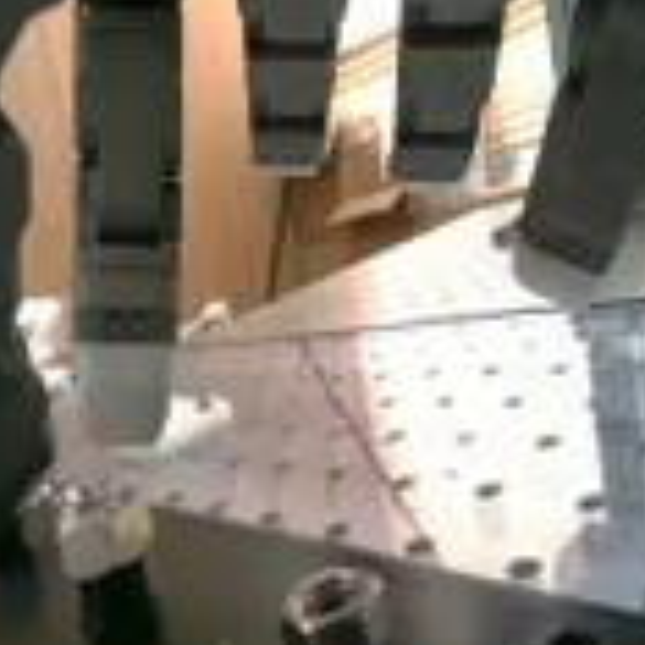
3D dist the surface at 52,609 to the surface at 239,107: 132 in
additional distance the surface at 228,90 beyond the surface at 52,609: 127 in
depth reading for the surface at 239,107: 135 in
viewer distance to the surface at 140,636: 5 in
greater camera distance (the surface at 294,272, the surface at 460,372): the surface at 294,272
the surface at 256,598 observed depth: 6 in
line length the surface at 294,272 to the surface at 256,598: 137 in
